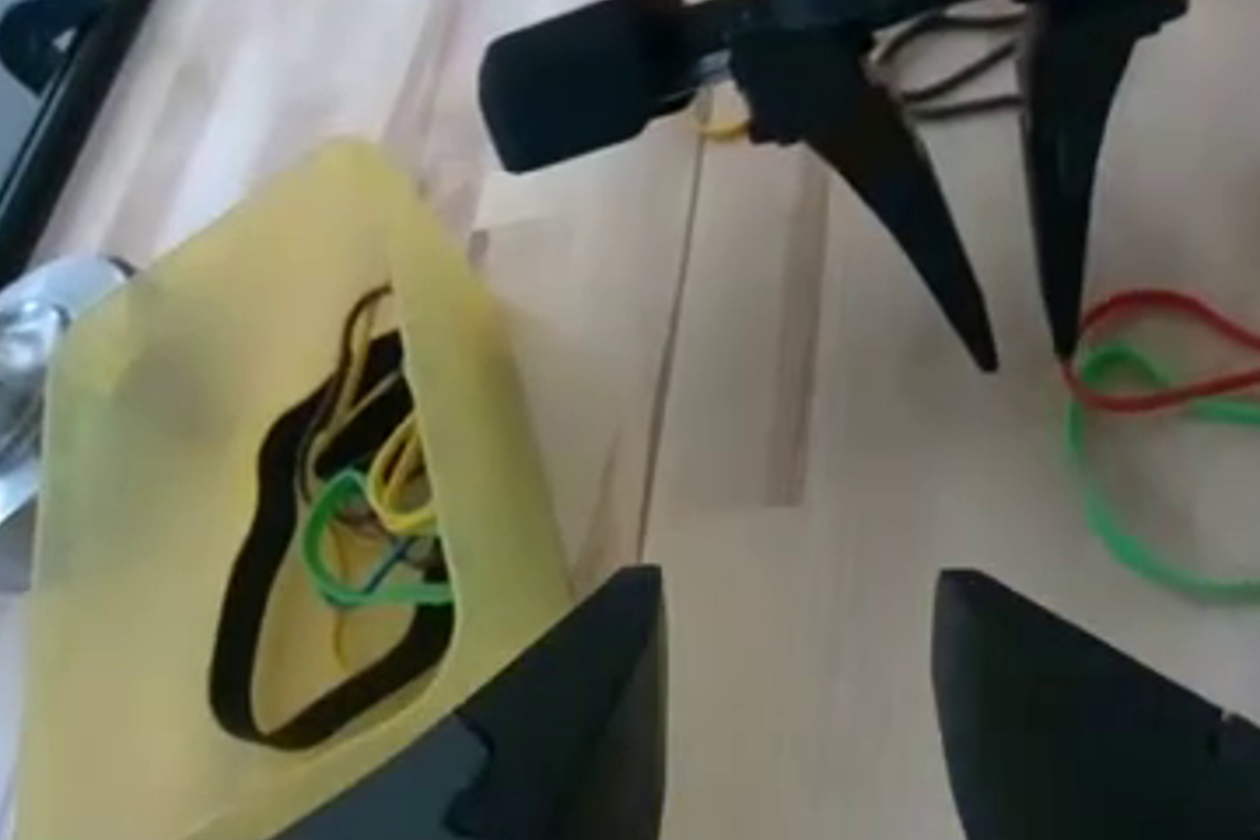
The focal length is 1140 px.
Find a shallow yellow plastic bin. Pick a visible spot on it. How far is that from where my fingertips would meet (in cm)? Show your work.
Where the fingertips would meet: at (805, 618), depth ≈ 11.0 cm
Shallow yellow plastic bin: at (204, 351), depth ≈ 36.6 cm
Ahead = object depth − fingertip depth = 36.6 − 11.0 = 25.6 cm
Right of the fingertips ≈ -17.0 cm
Down from the fingertips ≈ -4.1 cm
Total distance = √(ahead² + right² + down²) = √(25.6² + (-17.0)² + (-4.1)²) = 31.0 cm
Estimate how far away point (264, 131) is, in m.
0.484
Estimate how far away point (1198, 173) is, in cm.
27.0
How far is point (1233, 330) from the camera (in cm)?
24.7
